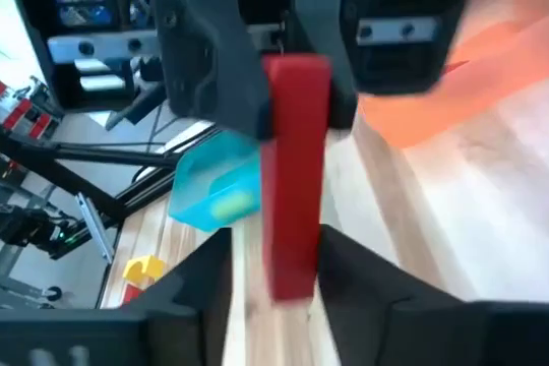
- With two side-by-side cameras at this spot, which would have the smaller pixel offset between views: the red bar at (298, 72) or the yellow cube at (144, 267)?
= the yellow cube
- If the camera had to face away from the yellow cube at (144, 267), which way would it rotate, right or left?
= right
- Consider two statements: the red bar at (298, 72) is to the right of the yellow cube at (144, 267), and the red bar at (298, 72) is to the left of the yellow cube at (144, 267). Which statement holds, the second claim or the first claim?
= the first claim
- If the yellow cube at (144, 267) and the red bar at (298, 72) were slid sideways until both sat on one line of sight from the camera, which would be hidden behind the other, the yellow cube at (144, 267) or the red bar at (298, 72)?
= the yellow cube
